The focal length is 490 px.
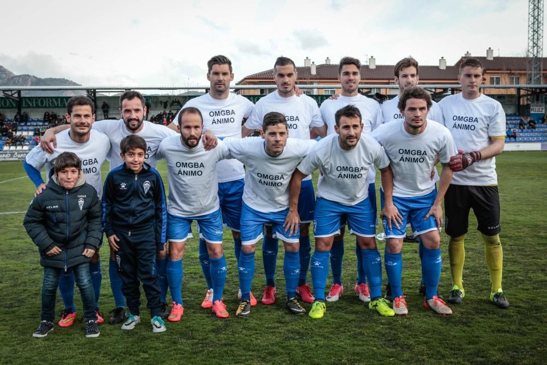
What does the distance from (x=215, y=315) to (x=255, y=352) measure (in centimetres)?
98

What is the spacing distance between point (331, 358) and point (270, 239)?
1660 mm

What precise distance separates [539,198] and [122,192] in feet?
33.5

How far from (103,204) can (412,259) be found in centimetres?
403

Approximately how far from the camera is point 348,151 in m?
4.50

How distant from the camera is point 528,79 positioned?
58125 mm

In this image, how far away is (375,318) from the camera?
439cm

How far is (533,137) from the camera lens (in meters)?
37.7

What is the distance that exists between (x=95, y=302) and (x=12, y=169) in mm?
20090

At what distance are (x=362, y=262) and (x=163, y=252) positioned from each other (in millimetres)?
2010

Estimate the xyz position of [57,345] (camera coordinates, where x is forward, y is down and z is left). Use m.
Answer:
(3.89, 1.31, 1.73)

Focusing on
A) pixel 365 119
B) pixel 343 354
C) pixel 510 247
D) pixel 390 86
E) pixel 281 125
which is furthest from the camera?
pixel 390 86

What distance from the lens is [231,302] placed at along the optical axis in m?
4.95

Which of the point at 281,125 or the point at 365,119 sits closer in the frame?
the point at 281,125

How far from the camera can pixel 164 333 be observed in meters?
4.11

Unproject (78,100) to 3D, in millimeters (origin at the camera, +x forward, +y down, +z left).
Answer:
(4379, -739, 1757)

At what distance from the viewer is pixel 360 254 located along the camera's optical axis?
523 cm

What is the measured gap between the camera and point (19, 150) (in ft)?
98.8

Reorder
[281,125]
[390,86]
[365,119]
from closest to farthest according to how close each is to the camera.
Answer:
[281,125], [365,119], [390,86]

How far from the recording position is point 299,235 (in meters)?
4.83

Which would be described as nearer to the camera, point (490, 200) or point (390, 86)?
point (490, 200)

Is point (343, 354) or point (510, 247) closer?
point (343, 354)

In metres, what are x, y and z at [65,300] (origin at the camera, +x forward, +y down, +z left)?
(4.41, 1.07, 1.88)
